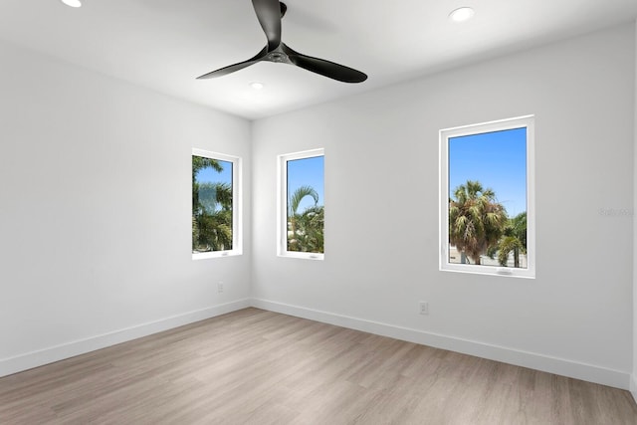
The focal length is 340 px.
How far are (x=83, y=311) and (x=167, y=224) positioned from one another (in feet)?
3.79

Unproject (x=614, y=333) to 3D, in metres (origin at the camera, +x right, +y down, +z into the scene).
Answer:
(2.18, 0.90, 2.50)

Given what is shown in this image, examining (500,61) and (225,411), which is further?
(500,61)

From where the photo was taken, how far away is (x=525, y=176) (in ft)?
9.68

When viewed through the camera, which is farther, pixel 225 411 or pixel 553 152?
pixel 553 152

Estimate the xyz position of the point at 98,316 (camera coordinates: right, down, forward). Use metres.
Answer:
(-2.11, 0.99, 3.23)

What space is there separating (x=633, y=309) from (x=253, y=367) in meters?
2.89

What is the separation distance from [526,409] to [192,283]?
3463 mm

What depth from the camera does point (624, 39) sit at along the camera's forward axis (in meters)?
2.47

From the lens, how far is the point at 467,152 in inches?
129

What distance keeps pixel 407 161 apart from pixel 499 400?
2166 millimetres

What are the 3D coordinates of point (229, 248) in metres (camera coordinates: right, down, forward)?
(-1.24, 0.50, 4.70)

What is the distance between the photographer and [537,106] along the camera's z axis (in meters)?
2.79

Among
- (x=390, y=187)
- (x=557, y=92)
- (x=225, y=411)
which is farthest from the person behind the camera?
(x=390, y=187)

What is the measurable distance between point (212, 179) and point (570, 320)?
160 inches

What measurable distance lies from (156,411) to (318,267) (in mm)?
2311

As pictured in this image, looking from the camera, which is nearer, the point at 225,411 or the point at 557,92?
the point at 225,411

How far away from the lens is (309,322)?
13.3 ft

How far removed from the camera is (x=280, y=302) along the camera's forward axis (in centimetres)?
450

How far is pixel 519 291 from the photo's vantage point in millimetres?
2857

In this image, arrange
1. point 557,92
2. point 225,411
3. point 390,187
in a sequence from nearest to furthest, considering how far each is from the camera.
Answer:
point 225,411
point 557,92
point 390,187

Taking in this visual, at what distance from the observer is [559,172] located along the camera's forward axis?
270cm

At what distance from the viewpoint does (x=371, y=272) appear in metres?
3.70
